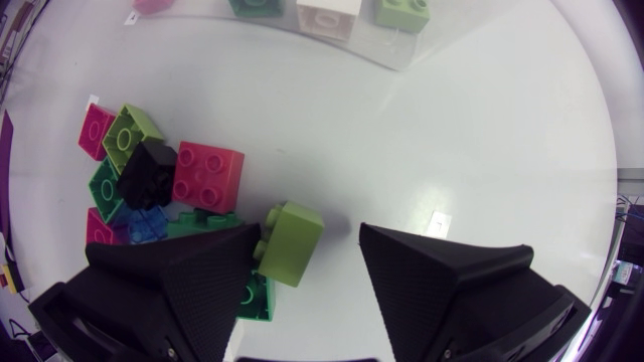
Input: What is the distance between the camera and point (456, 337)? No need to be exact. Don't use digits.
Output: Four centimetres.
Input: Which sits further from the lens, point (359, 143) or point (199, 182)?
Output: Point (359, 143).
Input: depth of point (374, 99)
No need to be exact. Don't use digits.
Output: Twelve centimetres.
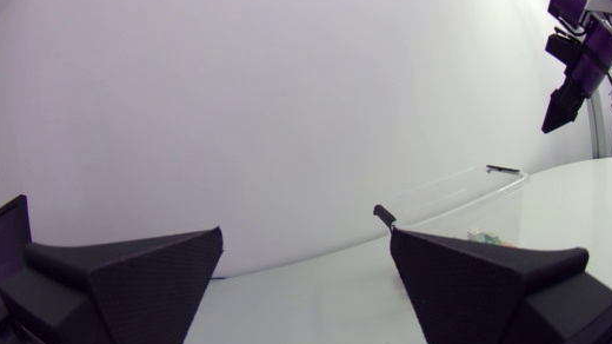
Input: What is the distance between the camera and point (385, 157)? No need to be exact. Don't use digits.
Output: Seventy-six centimetres.
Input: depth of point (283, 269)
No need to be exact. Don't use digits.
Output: Seventy-six centimetres.
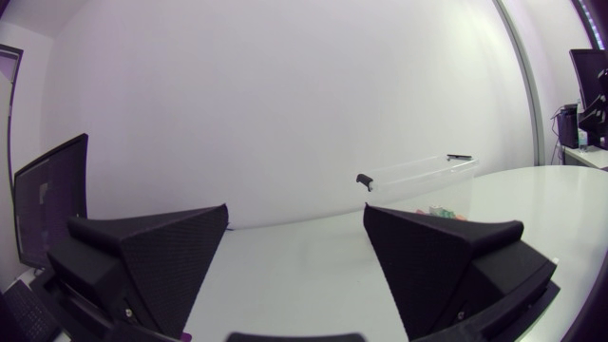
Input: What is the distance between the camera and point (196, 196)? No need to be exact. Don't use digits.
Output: Eighty centimetres.
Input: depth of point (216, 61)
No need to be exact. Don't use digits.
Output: Seventy-four centimetres.
